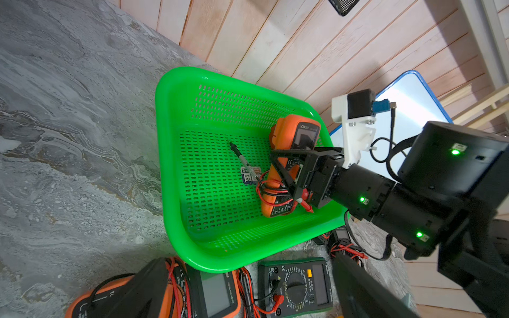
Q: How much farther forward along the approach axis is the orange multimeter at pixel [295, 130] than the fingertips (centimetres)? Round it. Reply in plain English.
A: It's 23cm.
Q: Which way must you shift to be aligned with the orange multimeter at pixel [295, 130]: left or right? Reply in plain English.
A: The answer is right.
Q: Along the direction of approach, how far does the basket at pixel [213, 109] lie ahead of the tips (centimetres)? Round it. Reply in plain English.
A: 27cm.
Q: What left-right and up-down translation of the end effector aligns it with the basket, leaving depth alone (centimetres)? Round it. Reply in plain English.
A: Move 7cm left and 2cm up to align with the basket.
